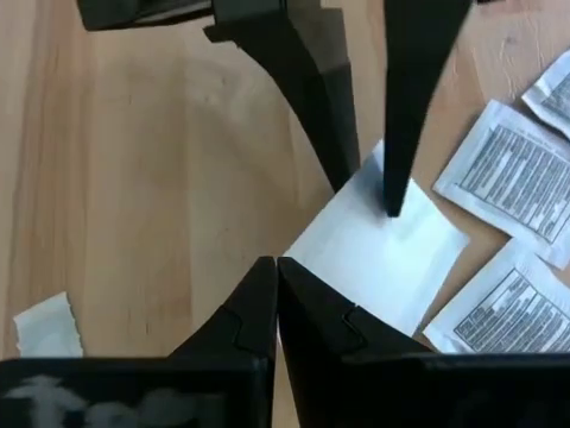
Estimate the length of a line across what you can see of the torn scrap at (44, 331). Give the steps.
Physical span ≈ 2.3 cm
Edges: (17, 339), (76, 323)
Apparent span = √((76 − 17)² + (339 − 323)²) = 61 px
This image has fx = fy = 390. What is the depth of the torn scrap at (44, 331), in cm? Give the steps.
Depth = focal length × physical span / apparent span = 390 × 2.3 / 61 = 14.7 cm
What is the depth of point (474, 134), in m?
0.163
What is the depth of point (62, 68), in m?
0.185
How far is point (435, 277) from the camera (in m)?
0.146
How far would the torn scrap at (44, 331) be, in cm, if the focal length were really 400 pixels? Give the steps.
Depth = focal length × physical span / apparent span = 400 × 2.3 / 61 = 15.1 cm
